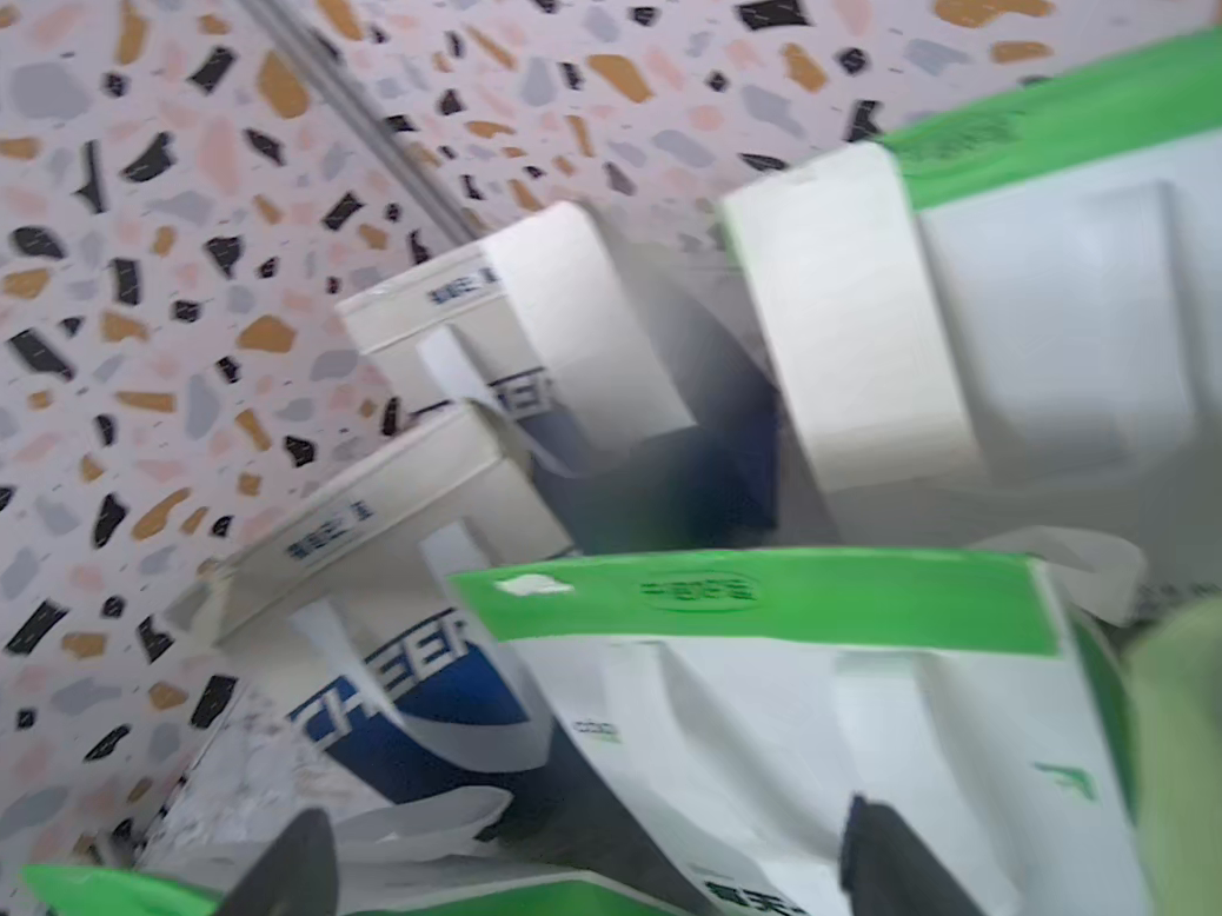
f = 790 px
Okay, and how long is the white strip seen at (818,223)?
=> About 135 mm.
